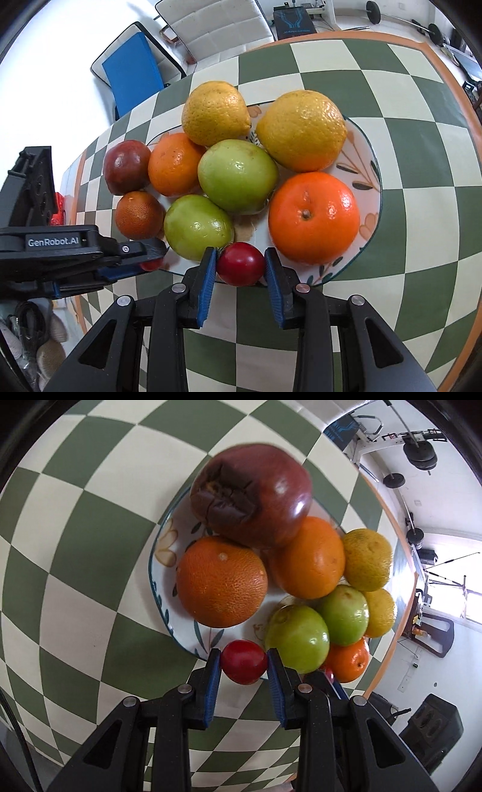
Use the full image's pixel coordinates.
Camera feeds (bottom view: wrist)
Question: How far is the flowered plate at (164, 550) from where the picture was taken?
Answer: Roughly 10.3cm from the viewpoint.

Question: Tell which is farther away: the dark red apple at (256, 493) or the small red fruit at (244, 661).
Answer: I'd go with the small red fruit.

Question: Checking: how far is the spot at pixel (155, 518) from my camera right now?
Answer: The camera is 11.7cm from the spot at pixel (155, 518).

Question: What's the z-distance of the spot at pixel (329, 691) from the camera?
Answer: Roughly 12.9cm from the viewpoint.

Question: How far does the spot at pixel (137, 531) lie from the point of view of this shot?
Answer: Approximately 11.5cm.

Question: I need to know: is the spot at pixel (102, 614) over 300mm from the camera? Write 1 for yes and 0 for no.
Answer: 0

